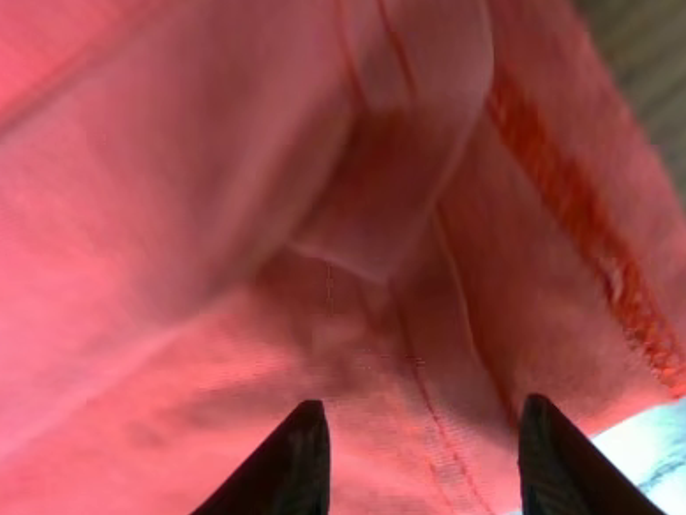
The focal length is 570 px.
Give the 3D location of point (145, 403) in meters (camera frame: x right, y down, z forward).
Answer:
(-0.041, 0.031, 0.130)

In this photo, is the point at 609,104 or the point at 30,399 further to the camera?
the point at 30,399

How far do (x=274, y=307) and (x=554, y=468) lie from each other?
0.206 feet

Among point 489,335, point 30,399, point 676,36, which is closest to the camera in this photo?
point 676,36

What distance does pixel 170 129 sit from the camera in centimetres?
10.9

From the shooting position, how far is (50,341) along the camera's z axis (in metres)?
0.127

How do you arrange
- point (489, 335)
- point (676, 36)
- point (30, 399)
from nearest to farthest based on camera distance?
point (676, 36)
point (489, 335)
point (30, 399)

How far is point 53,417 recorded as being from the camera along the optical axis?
0.134 m

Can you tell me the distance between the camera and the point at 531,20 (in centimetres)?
9.1

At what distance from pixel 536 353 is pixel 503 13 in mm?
63

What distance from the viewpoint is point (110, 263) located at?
11.9 cm

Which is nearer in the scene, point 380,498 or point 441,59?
point 441,59

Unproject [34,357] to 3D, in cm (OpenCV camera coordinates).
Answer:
(-6.4, 2.1, 12.9)

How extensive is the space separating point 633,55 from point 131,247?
3.91 inches

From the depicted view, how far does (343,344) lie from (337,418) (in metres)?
0.017

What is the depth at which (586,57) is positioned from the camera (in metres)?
0.092

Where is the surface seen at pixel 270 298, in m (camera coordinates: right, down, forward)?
(-0.014, 0.008, 0.115)

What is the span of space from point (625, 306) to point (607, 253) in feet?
0.037

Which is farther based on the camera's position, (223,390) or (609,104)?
(223,390)

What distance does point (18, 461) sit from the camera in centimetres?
13.9

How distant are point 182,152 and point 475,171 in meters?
0.054

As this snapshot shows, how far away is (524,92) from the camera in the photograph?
0.310ft

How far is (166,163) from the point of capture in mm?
111
